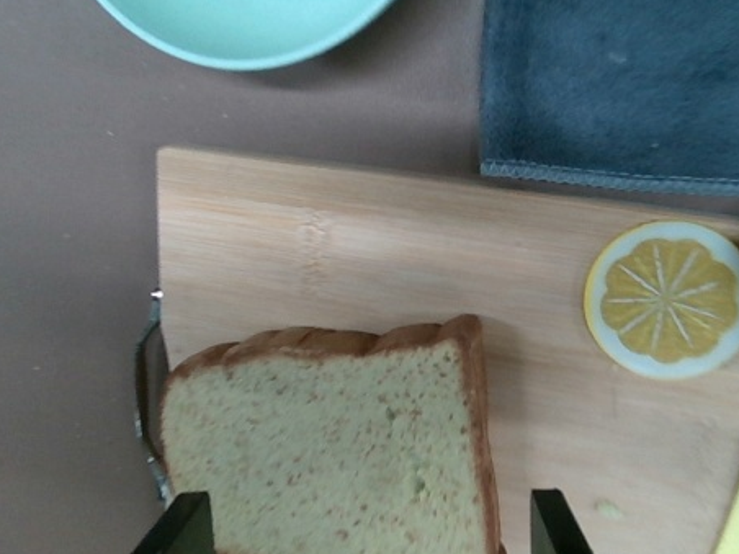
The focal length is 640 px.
**Along the viewing direction, how far away is the spot at pixel (331,466), in centimetres? Reply in plain English.**
From the viewpoint of this photo, the spot at pixel (331,466) is 26.0cm away.

**From this vantage point, how far off is the slice at (331,455), in centimetres? Reply in plain English.**
The slice at (331,455) appears at a camera distance of 25.8cm.

